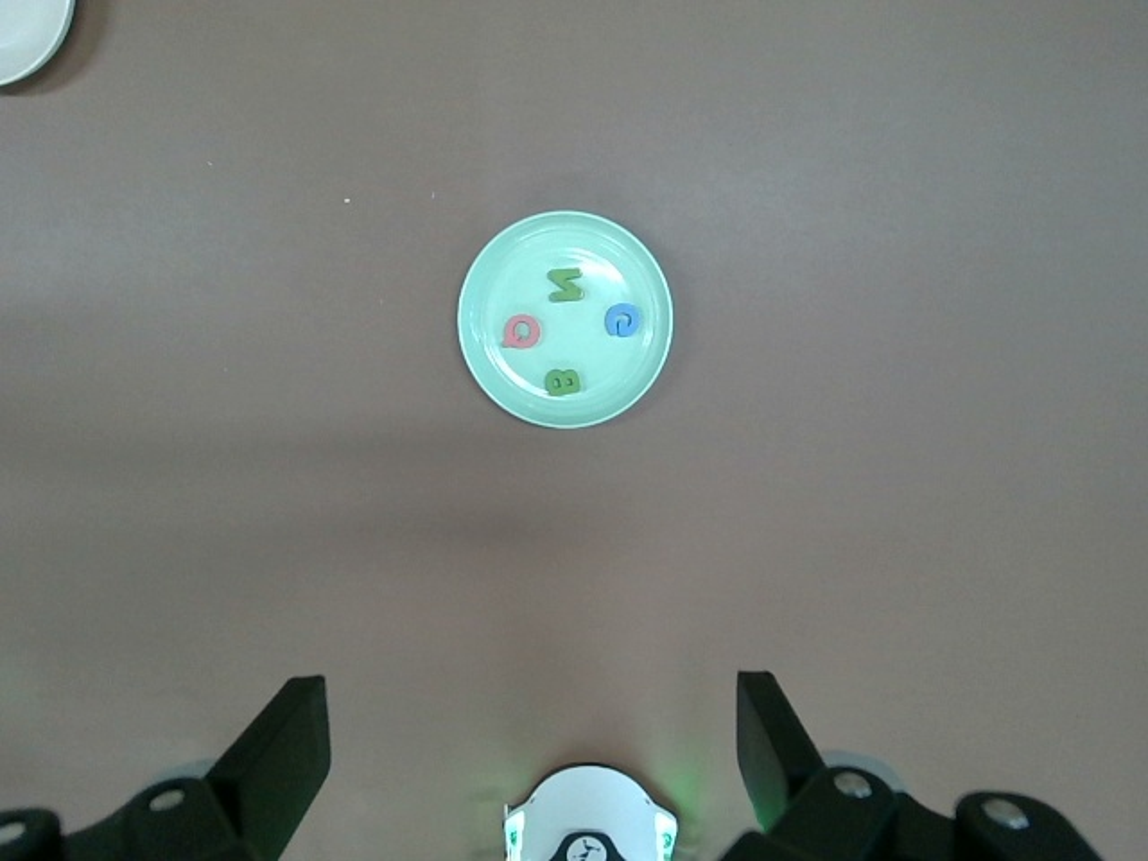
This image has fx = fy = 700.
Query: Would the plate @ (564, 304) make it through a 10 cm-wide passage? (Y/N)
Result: N.
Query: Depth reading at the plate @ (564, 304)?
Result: 65.6 cm.
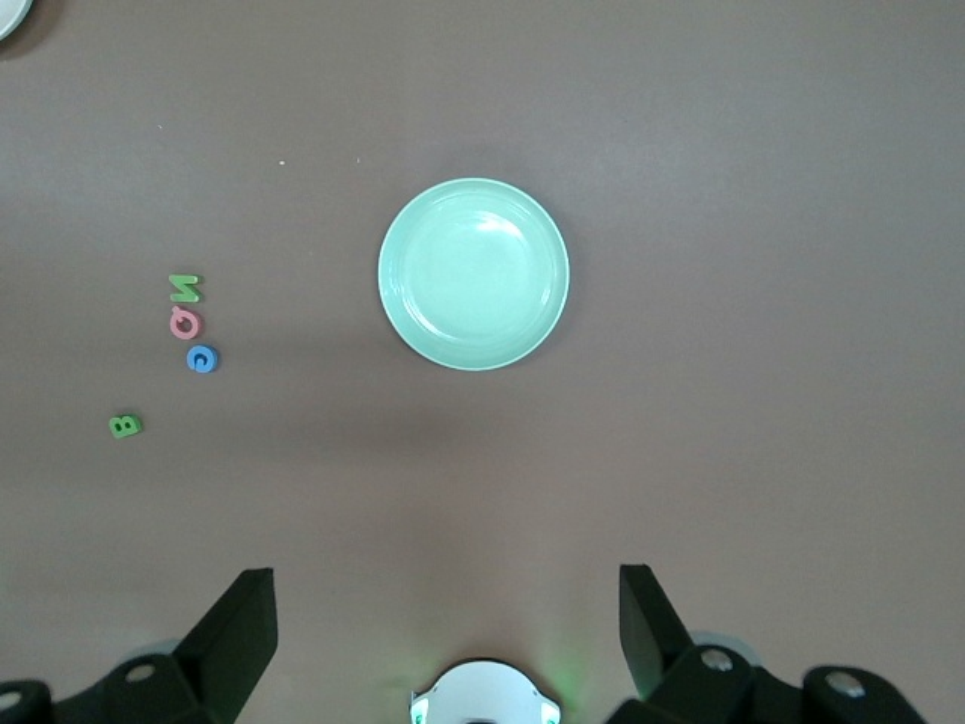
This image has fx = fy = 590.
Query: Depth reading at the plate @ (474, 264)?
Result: 62.2 cm.
